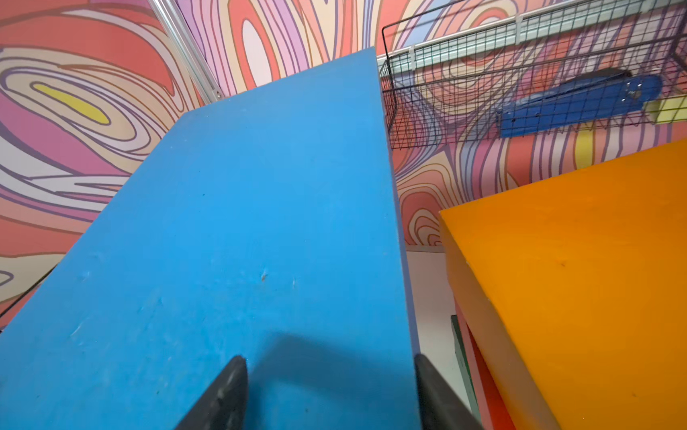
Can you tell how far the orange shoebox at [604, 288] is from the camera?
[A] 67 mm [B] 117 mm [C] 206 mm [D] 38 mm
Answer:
[C] 206 mm
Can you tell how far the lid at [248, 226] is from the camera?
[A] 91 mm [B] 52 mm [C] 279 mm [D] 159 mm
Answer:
[D] 159 mm
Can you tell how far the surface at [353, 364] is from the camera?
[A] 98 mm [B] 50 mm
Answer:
[A] 98 mm
